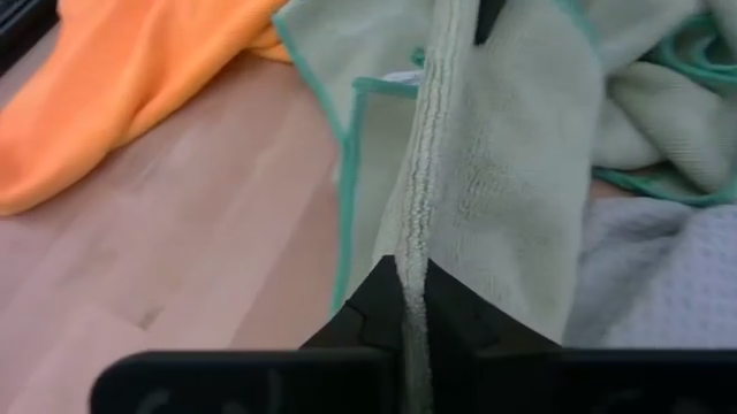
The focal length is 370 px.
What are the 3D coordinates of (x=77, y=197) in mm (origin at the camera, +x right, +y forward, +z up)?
(-191, 239, 8)

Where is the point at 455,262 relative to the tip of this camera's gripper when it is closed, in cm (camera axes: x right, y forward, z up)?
(1.9, 1.8, 0.1)

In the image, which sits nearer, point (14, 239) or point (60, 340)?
point (60, 340)

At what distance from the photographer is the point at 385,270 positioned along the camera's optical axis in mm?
92

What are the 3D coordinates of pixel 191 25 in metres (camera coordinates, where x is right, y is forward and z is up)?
(-0.123, 0.253, 0.127)

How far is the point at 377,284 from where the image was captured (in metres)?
0.085

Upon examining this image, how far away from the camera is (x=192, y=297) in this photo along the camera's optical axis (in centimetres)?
20.6

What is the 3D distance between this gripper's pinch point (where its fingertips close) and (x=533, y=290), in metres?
0.063

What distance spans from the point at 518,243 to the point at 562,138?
0.171 feet

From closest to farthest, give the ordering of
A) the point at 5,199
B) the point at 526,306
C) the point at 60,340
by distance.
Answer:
the point at 526,306 < the point at 60,340 < the point at 5,199

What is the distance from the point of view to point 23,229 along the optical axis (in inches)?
9.26

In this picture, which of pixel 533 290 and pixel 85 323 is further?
pixel 85 323

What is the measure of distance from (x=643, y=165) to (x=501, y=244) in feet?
0.375

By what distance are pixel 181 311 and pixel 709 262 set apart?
0.250m

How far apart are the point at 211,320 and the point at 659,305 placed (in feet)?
0.688

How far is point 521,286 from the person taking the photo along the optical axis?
0.141 metres

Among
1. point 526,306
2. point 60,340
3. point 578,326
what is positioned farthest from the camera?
point 60,340

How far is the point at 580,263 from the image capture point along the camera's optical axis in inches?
6.85

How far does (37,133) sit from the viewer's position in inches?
9.35

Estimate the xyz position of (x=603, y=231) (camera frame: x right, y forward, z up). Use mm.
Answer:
(114, 181, -11)

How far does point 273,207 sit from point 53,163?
14.9cm

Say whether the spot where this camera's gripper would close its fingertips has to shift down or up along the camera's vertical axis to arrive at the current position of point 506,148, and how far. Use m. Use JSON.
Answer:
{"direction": "up", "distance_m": 0.043}

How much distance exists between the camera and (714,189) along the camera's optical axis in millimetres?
179

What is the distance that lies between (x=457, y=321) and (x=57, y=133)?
28.4 cm

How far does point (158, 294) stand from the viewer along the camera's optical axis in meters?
0.209

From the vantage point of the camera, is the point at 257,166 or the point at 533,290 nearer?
the point at 533,290

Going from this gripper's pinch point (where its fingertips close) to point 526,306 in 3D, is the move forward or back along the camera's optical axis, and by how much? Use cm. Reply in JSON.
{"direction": "forward", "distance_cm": 3.0}
